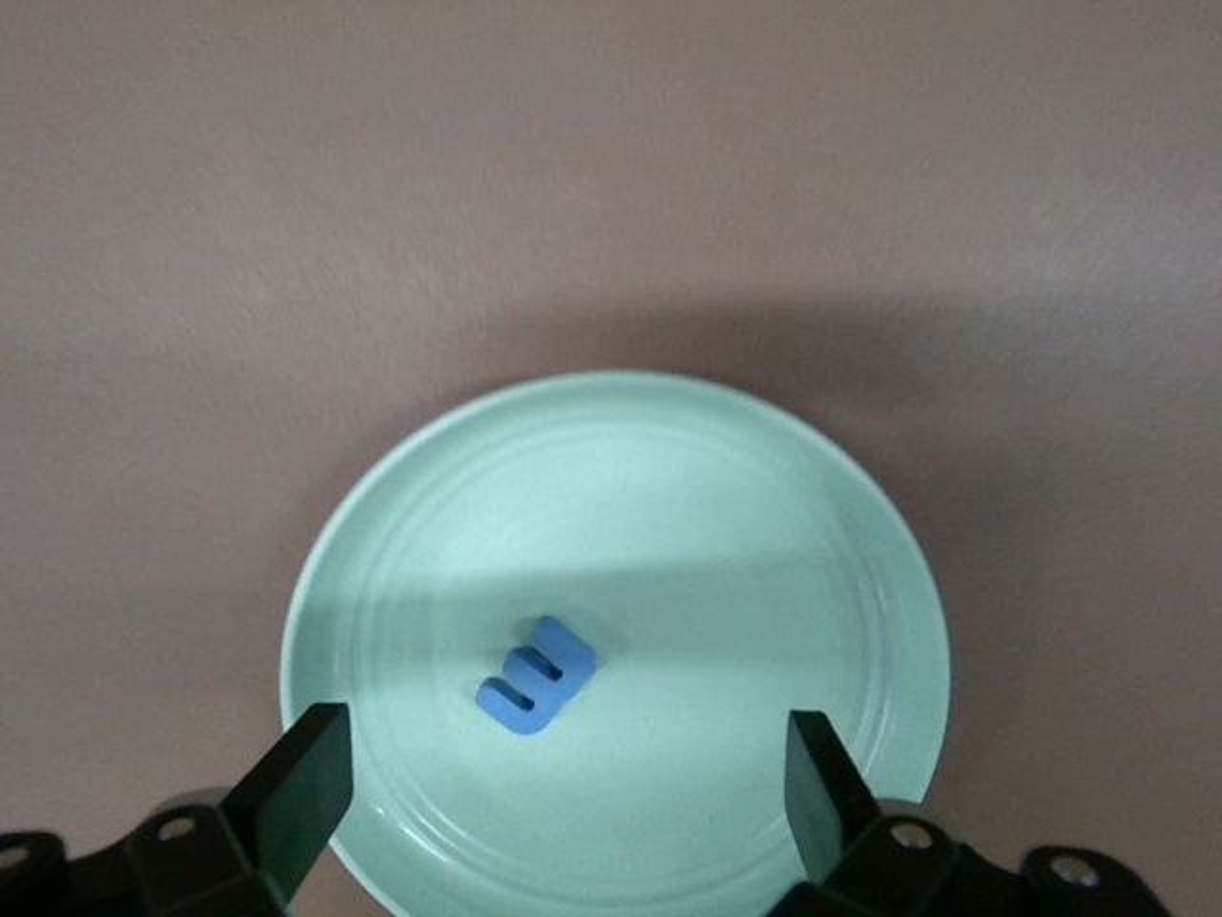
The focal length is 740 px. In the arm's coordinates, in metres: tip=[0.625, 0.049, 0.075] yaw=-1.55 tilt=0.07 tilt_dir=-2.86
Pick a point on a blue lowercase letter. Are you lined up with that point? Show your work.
Blue lowercase letter: at (539, 677)
Spot straight below the gripper: (580, 623)
Error right in the image ≈ -0.013 m
Error up in the image ≈ -0.016 m
Image right, in the arm's axes = (cos(yaw), sin(yaw)) = (cos(-1.55), sin(-1.55)) = (0.021, -1.000)
Image up, in the arm's axes = (-sin(yaw), cos(yaw)) = (1.000, 0.021)
Move = error right * image right + error up * image up = -0.013 * (0.021, -1.000) + (-0.016) * (1.000, 0.021) = (-0.016, 0.013) m
Target = tip + move = (0.625, 0.049) + (-0.016, 0.013) = (0.609, 0.062) m
Distance to move = sqrt((-0.016)^2 + 0.013^2) = 0.021 m
Lined up (within 0.02 m)? 0.021 >= 0.02, so no
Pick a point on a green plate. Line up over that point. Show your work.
Green plate: at (384, 554)
Spot straight below the gripper: (580, 623)
Error right in the image ≈ -0.058 m
Error up in the image ≈ 0.026 m
Image right, in the arm's axes = (cos(yaw), sin(yaw)) = (cos(-1.55), sin(-1.55)) = (0.021, -1.000)
Image up, in the arm's axes = (-sin(yaw), cos(yaw)) = (1.000, 0.021)
Move = error right * image right + error up * image up = -0.058 * (0.021, -1.000) + 0.026 * (1.000, 0.021) = (0.025, 0.059) m
Target = tip + move = (0.625, 0.049) + (0.025, 0.059) = (0.650, 0.108) m
Distance to move = sqrt(0.025^2 + 0.059^2) = 0.064 m
Lined up to begin with (within 0.02 m)? 0.064 >= 0.02, so no
